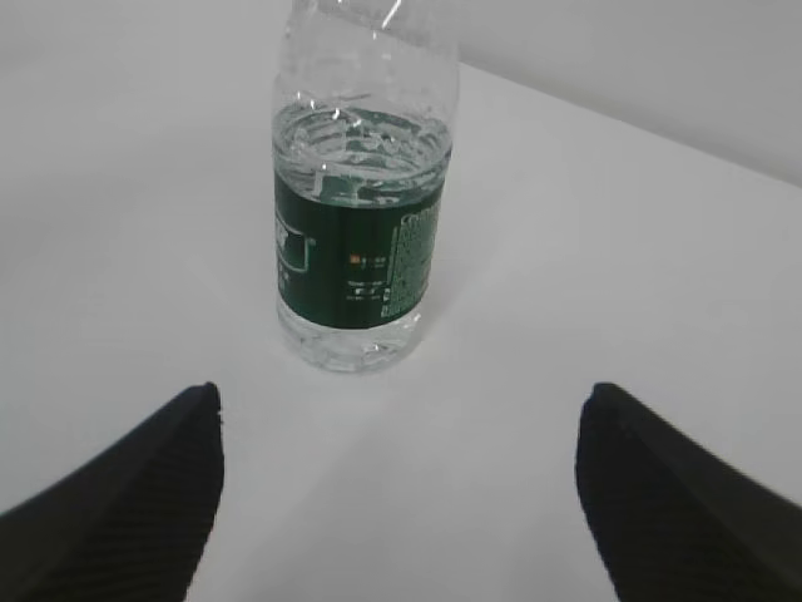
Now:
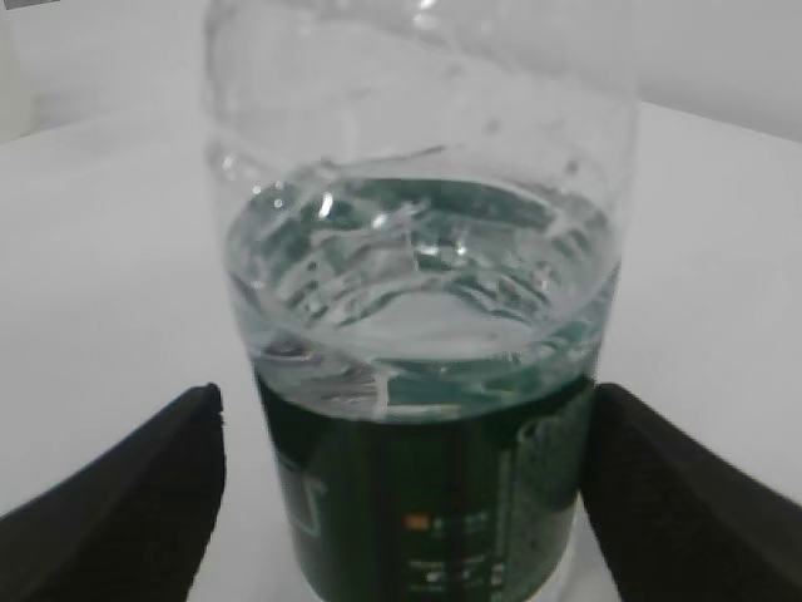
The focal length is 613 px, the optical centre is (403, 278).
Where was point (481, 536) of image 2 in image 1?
[381, 270]
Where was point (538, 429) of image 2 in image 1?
[409, 219]
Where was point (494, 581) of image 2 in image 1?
[384, 298]
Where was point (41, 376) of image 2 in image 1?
[24, 246]
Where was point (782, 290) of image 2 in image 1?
[524, 188]
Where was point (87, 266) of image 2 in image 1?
[20, 169]
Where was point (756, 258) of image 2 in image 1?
[511, 170]
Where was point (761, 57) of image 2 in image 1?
[521, 32]
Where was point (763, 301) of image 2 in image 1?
[513, 194]
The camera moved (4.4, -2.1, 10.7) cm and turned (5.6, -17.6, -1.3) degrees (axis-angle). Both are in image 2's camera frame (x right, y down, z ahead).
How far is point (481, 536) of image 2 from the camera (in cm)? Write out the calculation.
In image 1: (381, 270)
Lens distortion: small
With the camera's turn undone = (381, 270) rotated by (-5.6, 17.6, 1.3) degrees = (573, 333)
Disparity in y = 333 − 536 = -203 px
Pixels from centre = 333 − 278 = 55 px
Depth = (focal length × move down − pixels from centre × move ahead) ÷ disparity = (613 × (-2.1) − 55 × 10.7) ÷ (-203) = (-1287.3 − 588.5) ÷ (-203) = -1875.8 ÷ (-203) = 9.2 cm
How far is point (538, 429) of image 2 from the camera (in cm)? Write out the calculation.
In image 1: (409, 219)
Lens distortion: small
With the camera's turn undone = (409, 219) rotated by (-5.6, 17.6, 1.3) degrees = (604, 280)
Disparity in y = 280 − 429 = -149 px
Pixels from centre = 280 − 278 = 2 px
Depth = (focal length × move down − pixels from centre × move ahead) ÷ disparity = (613 × (-2.1) − 2 × 10.7) ÷ (-149) = (-1287.3 − 21.4) ÷ (-149) = -1308.7 ÷ (-149) = 8.8 cm
